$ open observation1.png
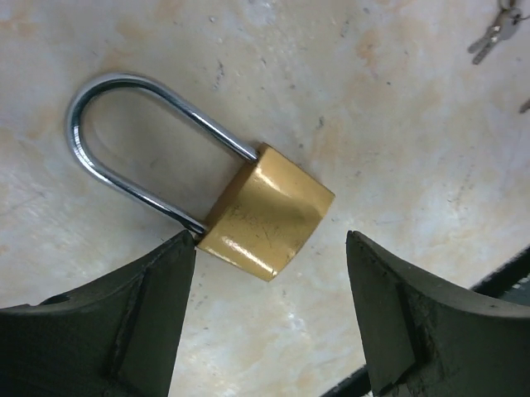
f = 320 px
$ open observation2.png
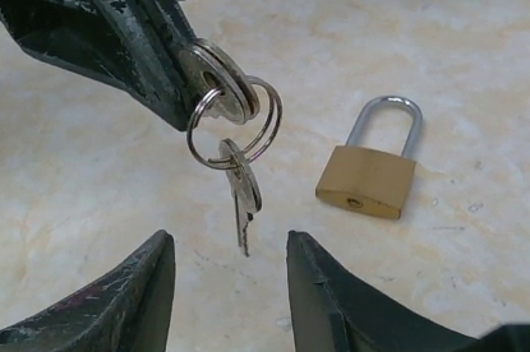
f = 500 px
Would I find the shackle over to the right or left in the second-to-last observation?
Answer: Left.
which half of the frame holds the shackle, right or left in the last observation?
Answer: Right.
